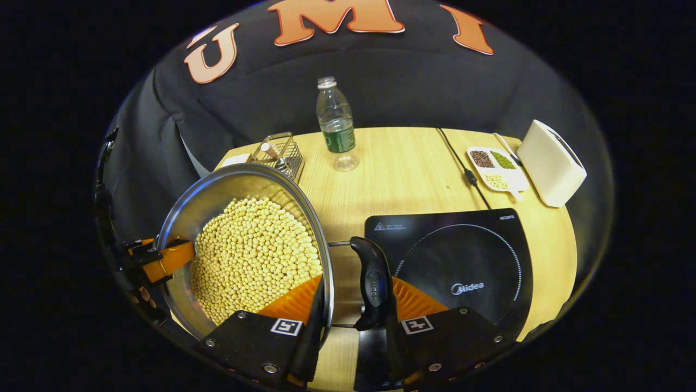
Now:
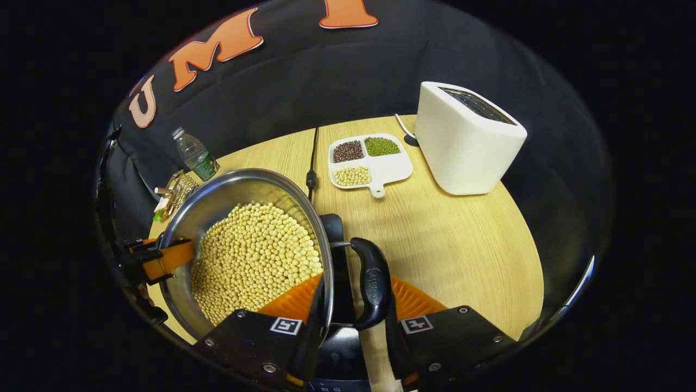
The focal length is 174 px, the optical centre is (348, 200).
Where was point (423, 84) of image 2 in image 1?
[535, 121]
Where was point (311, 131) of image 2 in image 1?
[433, 130]
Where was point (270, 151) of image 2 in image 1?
[396, 139]
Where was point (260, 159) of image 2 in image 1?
[389, 145]
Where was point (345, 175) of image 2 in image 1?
[490, 179]
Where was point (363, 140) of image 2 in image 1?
[489, 152]
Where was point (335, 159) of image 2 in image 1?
[476, 163]
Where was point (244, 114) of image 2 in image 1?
[359, 95]
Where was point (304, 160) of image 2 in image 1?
[445, 157]
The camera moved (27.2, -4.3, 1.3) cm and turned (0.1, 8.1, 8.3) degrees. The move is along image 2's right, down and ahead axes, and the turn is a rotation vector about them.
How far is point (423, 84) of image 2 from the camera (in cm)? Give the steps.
Match in image 1: (535, 121)
Lens distortion: too large to triangulate
Depth ≈ 24.1 cm
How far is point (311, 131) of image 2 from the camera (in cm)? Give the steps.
Match in image 1: (433, 130)
Lens distortion: too large to triangulate
Depth ≈ 46.3 cm
